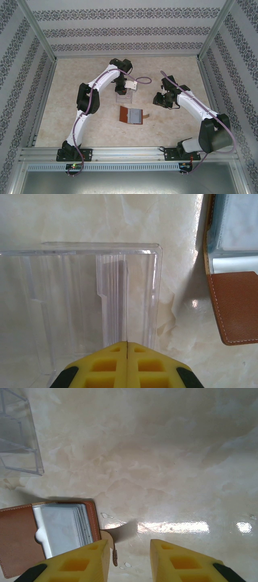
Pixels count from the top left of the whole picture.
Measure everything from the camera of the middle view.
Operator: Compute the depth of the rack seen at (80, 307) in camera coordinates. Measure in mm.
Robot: Roughly 143mm.
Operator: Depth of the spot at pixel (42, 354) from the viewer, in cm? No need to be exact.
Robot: Roughly 15cm.
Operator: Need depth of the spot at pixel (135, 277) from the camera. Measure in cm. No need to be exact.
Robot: Roughly 14cm.
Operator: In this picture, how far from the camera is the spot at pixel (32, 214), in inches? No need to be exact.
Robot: Roughly 5in.
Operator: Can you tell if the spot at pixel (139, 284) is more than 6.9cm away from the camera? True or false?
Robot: True.
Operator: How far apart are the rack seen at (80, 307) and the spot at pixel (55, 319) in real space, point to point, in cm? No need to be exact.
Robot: Roughly 3cm.
